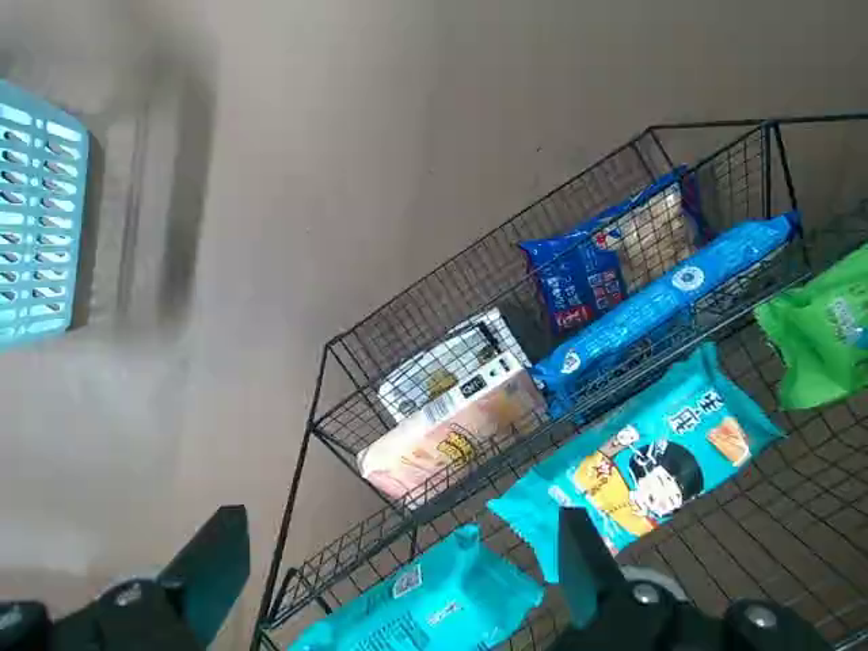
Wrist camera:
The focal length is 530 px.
With the gripper held still, would the green bag at x=815, y=322 need to move right to line up with it?
[A] No [B] Yes
A
Looking at this image, would you say the teal bag at x=685, y=434 sits to the right of the gripper?
[A] Yes [B] No
A
Hey, in this wrist-cam shot, is the teal bag at x=685, y=434 down or up from the green bag at x=815, y=322?
[A] down [B] up
A
Hey, if I nudge the gripper 4 inches forward, are the fingertips going to end up past the teal bag at x=685, y=434?
[A] No [B] Yes
B
